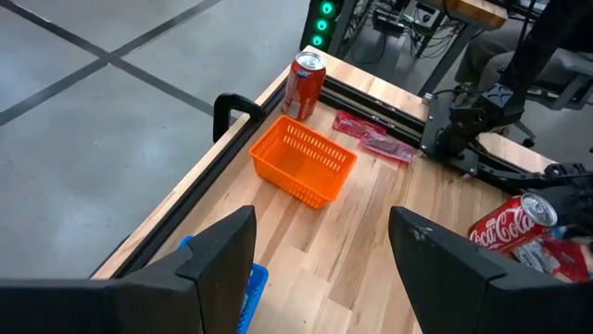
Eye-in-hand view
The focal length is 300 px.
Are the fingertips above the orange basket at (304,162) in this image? no
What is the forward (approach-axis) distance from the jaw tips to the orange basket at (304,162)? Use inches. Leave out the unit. 16.8
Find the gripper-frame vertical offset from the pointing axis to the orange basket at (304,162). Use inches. down by 4.8
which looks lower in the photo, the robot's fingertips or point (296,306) point (296,306)
